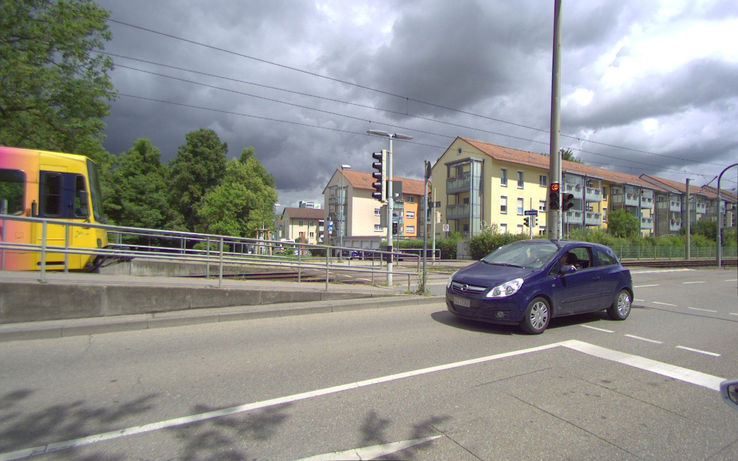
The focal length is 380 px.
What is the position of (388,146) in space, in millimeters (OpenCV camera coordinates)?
(477, -2341, 10681)

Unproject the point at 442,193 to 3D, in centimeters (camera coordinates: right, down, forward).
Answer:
(784, -429, 4177)

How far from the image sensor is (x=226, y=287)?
6.83m

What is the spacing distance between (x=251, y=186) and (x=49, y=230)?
1780 inches

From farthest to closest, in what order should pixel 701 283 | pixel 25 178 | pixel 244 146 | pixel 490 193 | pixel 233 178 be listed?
pixel 244 146, pixel 233 178, pixel 490 193, pixel 701 283, pixel 25 178

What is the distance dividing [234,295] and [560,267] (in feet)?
18.8

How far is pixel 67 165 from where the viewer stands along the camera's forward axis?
10.1 meters

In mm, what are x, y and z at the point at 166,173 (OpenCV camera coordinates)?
(-36157, -10187, 66578)

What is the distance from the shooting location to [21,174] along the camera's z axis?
11386mm

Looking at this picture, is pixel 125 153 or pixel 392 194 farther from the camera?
pixel 125 153

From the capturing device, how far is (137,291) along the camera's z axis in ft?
19.9

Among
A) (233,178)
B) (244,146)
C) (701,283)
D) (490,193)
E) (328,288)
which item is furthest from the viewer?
(244,146)

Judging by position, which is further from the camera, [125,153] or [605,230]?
[125,153]

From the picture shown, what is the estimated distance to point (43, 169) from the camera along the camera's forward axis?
9.83 m

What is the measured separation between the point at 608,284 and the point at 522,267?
183 cm

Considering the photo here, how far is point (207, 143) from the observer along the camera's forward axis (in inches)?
2230

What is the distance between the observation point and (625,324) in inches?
264

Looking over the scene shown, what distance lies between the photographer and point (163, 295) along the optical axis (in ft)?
20.7

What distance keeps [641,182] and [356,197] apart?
139ft

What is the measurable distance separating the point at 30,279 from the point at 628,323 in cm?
984

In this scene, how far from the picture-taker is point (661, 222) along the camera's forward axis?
5357cm

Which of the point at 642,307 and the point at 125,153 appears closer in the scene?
the point at 642,307

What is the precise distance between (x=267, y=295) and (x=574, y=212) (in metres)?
41.6
